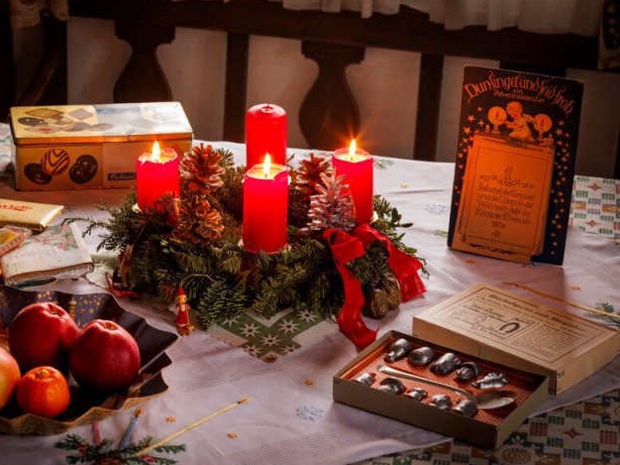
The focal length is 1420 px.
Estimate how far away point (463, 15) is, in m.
2.765
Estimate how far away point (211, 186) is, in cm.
183.1
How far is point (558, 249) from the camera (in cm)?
187.6
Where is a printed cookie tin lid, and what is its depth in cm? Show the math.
Position in the image: (98, 122)
Edges: (11, 126), (187, 120)
Apparent size = sqrt((187 - 11)**2 + (126 - 120)**2) = 176 px
Physical size ~ 26.1 cm
Depth = focal length * physical size / apparent size = 1420 * 26.1 / 176 = 210.6 cm
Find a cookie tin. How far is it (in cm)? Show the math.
Position in the image: (90, 142)
Edges: (13, 156), (189, 126)
Apparent size = sqrt((189 - 13)**2 + (156 - 126)**2) = 179 px
Physical size ~ 26.1 cm
Depth = focal length * physical size / apparent size = 1420 * 26.1 / 179 = 207.1 cm
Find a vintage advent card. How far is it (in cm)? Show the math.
Position in the image: (515, 166)
Edges: (507, 259), (521, 72)
Apparent size = sqrt((521 - 507)**2 + (259 - 72)**2) = 188 px
Physical size ~ 24.3 cm
Depth = focal length * physical size / apparent size = 1420 * 24.3 / 188 = 183.5 cm
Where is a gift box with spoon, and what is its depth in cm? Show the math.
Position in the image: (440, 388)
Edges: (339, 372), (537, 406)
Apparent size = sqrt((537 - 339)**2 + (406 - 372)**2) = 201 px
Physical size ~ 22.3 cm
Depth = focal length * physical size / apparent size = 1420 * 22.3 / 201 = 157.5 cm
